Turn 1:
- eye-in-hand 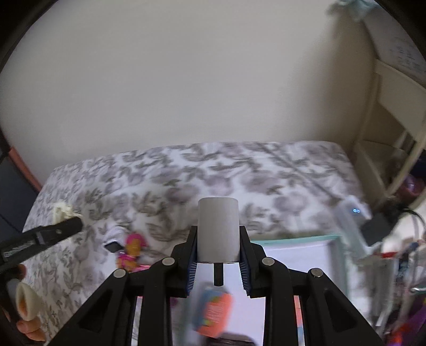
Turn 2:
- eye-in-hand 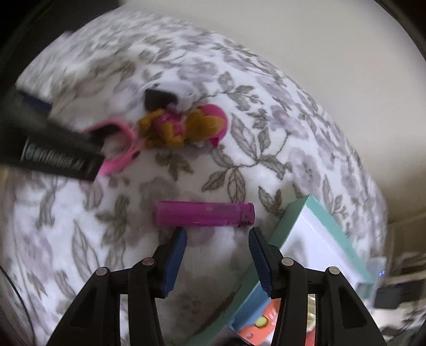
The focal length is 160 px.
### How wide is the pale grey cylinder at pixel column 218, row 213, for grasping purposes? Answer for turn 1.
Approx. 1.0 in.

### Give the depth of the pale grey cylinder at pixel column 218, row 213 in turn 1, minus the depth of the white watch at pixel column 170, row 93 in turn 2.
-1.1 in.

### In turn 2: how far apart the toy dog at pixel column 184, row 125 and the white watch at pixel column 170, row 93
Approx. 1.4 in.

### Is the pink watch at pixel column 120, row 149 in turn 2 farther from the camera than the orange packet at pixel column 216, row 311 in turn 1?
Nope.

